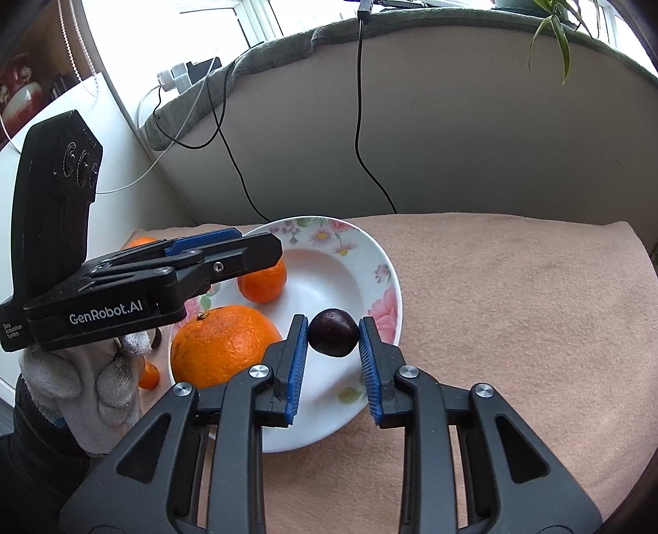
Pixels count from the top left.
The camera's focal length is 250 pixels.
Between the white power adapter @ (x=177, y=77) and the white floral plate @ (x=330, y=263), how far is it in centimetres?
46.0 cm

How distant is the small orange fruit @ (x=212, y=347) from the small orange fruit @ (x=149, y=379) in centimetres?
14.0 cm

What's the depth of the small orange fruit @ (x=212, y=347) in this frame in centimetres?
10.9 cm

